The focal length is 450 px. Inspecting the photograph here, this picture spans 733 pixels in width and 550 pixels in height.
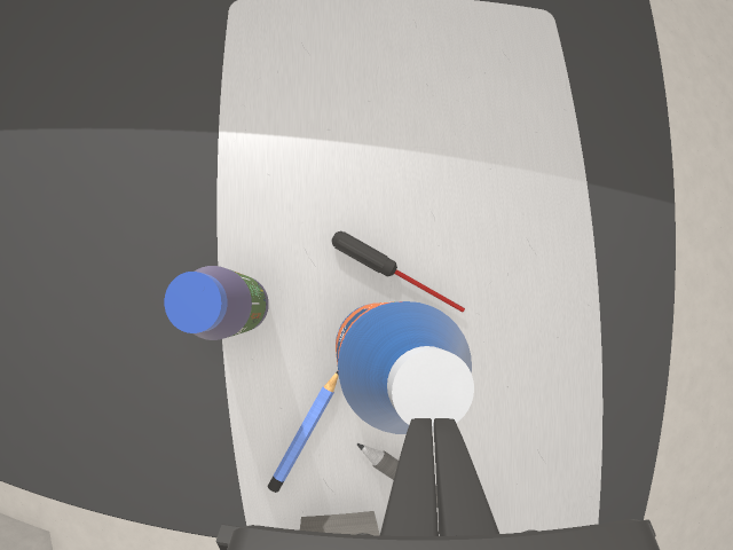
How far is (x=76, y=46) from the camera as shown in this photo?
33.5 centimetres

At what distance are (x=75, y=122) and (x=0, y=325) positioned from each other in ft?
0.636

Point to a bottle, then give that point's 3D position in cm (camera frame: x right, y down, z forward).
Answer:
[412, 375], at (1.6, 3.5, 15.4)

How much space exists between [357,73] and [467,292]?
0.666 ft

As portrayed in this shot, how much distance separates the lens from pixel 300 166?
13.53 inches

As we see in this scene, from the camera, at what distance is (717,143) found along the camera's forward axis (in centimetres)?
132.9

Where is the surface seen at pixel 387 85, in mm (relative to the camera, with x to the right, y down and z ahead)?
(16, -159, 354)

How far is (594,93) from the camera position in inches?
14.66

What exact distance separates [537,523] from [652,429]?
0.144 metres

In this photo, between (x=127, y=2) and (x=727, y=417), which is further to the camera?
(x=727, y=417)

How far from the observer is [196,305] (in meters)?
0.209

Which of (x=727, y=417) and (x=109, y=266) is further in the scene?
(x=727, y=417)

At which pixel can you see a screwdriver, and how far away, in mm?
(379, 262), 330 mm

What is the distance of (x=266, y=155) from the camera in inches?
13.47

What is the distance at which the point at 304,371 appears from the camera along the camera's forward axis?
33.4cm

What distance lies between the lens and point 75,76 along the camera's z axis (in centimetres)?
33.3

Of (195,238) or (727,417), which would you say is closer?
(195,238)

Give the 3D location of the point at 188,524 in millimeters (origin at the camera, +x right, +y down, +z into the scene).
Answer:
(-152, 206, 317)

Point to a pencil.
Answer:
(302, 434)

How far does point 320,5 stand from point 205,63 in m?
0.114
